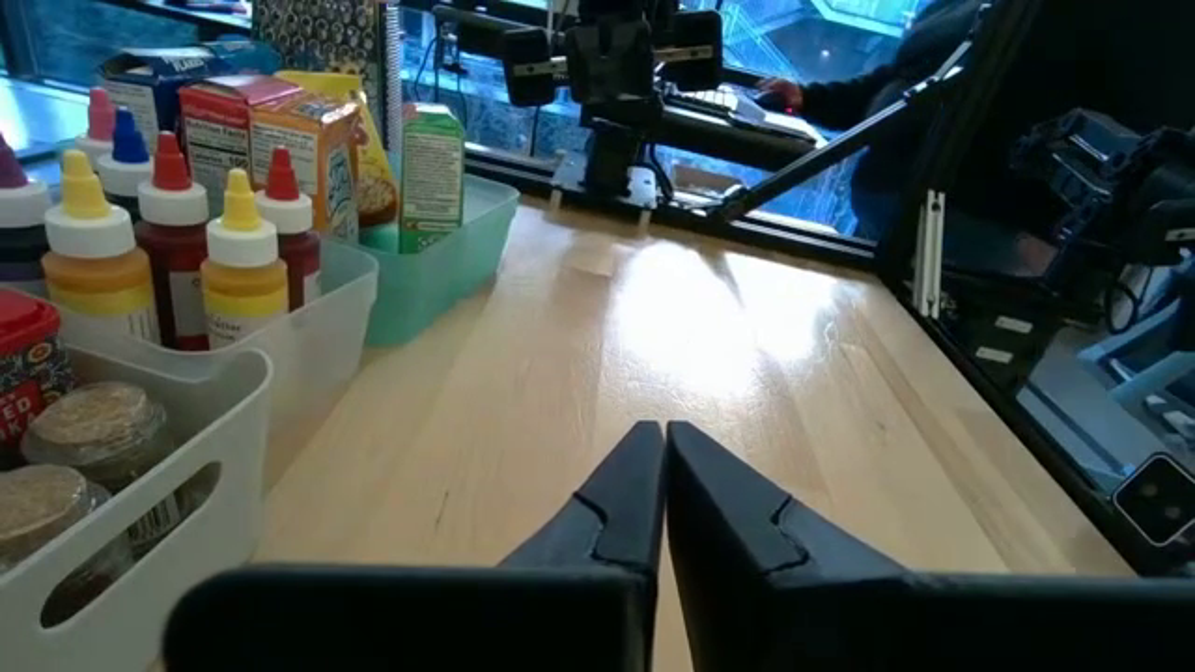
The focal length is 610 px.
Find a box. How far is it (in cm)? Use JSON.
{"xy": [434, 133], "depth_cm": 39.4}
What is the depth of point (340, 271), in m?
0.337
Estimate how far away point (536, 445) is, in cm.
33.3
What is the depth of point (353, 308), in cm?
31.9
